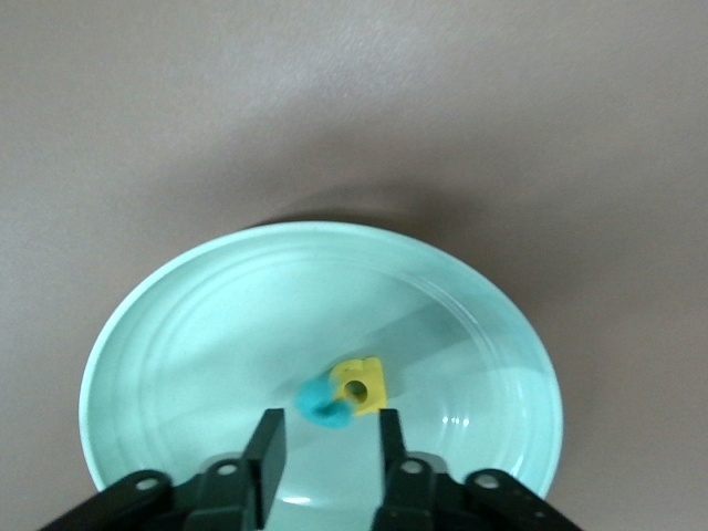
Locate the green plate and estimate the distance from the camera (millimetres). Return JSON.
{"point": [221, 321], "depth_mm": 181}

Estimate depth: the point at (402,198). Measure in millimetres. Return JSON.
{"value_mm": 170}

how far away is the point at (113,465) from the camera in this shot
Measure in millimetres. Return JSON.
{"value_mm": 184}

